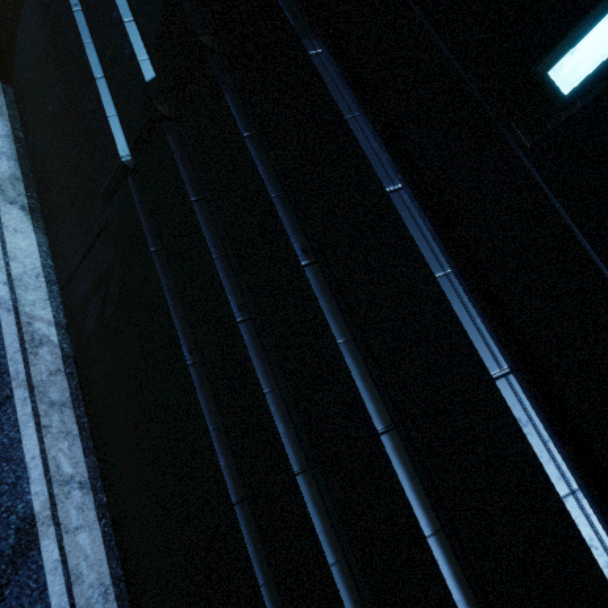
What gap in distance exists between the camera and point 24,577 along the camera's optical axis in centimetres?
512

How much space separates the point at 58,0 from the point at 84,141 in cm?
272

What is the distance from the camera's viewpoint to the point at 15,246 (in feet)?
24.3

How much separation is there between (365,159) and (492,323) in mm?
1536

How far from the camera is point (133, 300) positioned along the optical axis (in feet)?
17.7

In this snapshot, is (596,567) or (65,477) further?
(65,477)

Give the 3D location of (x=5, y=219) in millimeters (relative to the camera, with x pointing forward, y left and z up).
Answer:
(7592, 5060, 1425)

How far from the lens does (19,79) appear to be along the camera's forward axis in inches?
355

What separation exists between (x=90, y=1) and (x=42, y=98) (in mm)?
2455

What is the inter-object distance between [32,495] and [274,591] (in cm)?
377

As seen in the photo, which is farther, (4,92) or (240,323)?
(4,92)

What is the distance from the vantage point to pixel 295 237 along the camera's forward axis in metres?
3.70

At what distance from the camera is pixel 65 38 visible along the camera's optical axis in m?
7.00

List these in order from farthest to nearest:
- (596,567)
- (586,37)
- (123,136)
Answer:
(123,136), (586,37), (596,567)

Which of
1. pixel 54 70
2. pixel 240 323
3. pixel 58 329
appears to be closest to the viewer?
pixel 240 323

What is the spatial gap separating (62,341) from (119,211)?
8.87ft

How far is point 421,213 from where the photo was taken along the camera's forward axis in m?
3.08

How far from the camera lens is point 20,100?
892 centimetres

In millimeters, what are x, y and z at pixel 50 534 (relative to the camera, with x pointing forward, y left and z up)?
(5511, 3243, -2988)

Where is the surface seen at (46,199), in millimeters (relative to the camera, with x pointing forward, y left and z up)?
(7896, 4556, 1840)

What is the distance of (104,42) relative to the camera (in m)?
6.12

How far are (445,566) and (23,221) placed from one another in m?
8.38

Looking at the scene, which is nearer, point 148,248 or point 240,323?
point 240,323
